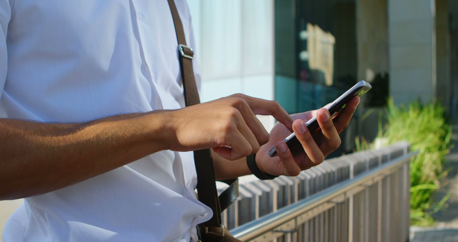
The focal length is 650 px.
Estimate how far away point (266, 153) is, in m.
0.860
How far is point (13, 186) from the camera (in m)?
0.578
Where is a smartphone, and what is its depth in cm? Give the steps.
Location: (332, 111)
Edge pixels: (271, 156), (367, 82)
Apparent size = √((367 − 271)² + (156 − 82)²) = 121 px
Real size ≈ 14.0 cm
Distance from the camera = focal length × real size / apparent size = 650 × 14.0 / 121 = 75.2 cm
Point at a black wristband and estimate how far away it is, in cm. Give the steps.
Location: (257, 169)
Edge pixels: (246, 157), (271, 179)
Apparent size = √((271 − 246)² + (179 − 157)²) = 33 px
Real size ≈ 4.4 cm
Distance from the camera = focal length × real size / apparent size = 650 × 4.4 / 33 = 86.7 cm
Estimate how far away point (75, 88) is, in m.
0.650
